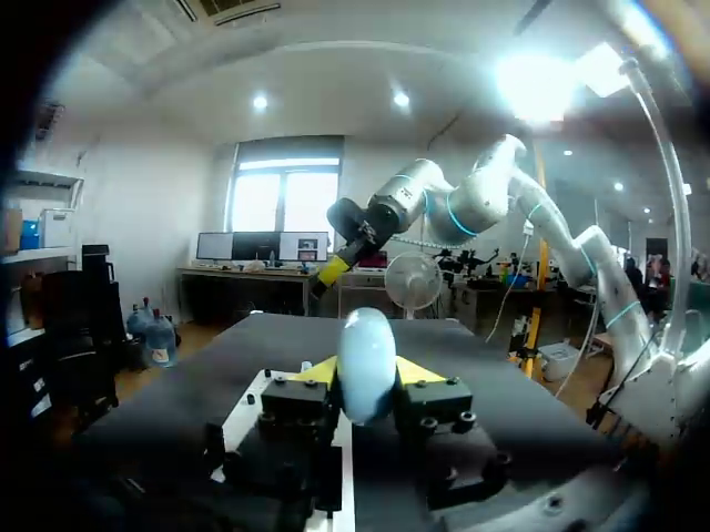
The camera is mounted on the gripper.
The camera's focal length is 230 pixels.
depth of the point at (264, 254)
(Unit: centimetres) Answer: 245.0 cm
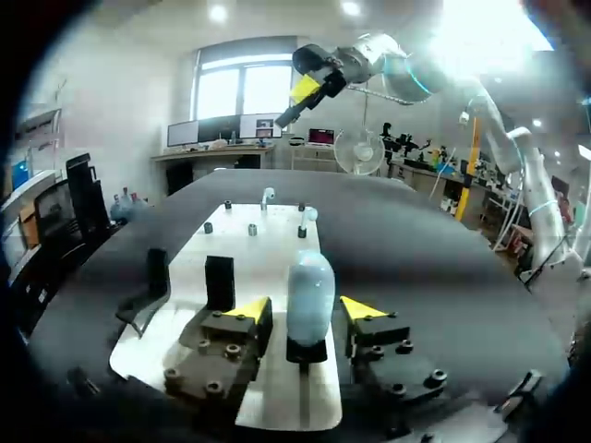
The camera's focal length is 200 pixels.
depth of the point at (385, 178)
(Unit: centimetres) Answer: 65.9 cm
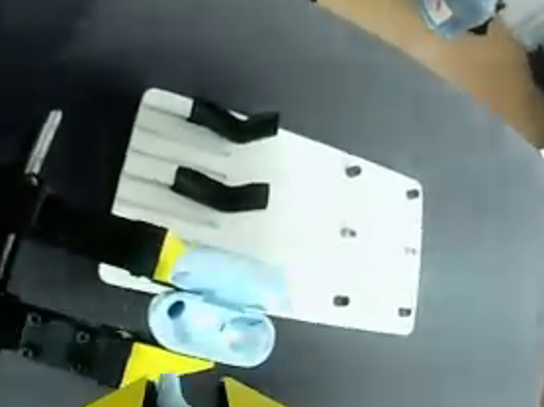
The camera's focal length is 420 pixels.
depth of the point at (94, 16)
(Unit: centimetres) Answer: 31.8 cm
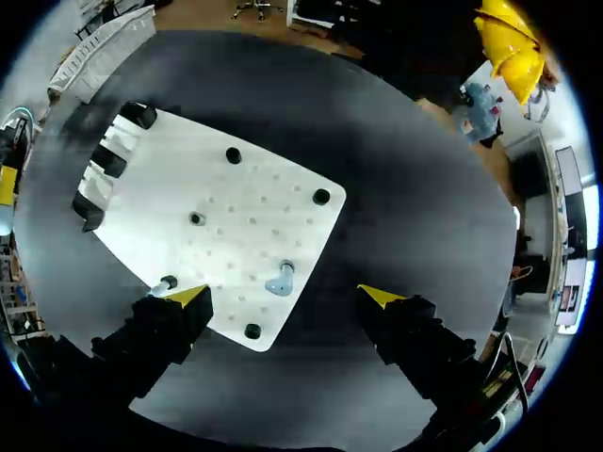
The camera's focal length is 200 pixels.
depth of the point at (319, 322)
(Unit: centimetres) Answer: 15.4 cm
